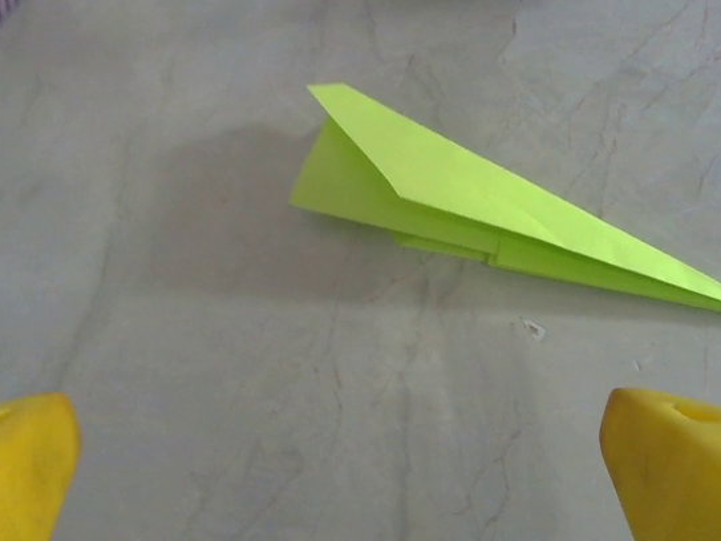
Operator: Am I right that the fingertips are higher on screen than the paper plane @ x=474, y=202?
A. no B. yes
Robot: A
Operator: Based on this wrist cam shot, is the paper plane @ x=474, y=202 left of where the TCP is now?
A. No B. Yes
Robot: A
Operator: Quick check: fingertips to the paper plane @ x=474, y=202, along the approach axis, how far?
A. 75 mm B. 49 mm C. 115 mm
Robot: C
